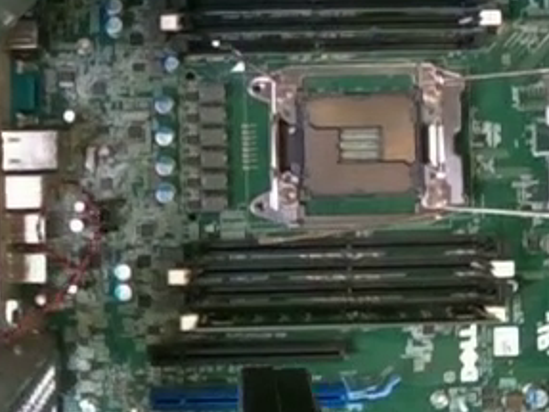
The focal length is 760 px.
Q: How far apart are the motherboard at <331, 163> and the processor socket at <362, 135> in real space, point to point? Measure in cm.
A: 2.0 centimetres
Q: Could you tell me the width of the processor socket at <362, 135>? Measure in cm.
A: 8.6 centimetres
